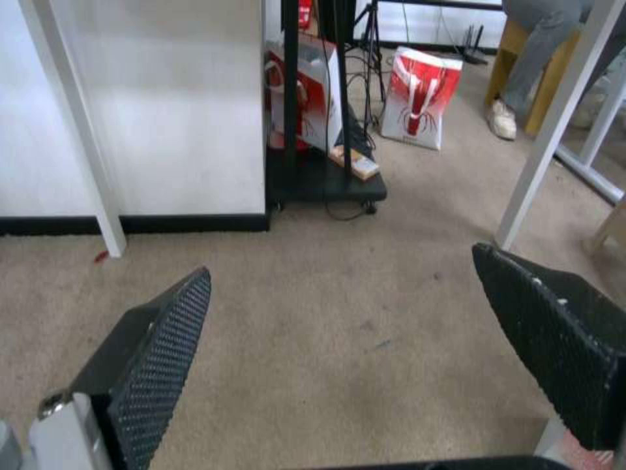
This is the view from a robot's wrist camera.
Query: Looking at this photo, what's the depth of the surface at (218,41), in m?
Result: 0.742 m
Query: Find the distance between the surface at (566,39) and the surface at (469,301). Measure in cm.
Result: 137.2 cm
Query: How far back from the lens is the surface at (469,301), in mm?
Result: 885 mm
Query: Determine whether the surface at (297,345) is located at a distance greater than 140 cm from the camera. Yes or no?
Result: No
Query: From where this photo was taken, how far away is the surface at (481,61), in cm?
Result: 266.6 cm
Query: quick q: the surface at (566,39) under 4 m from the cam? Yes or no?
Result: Yes
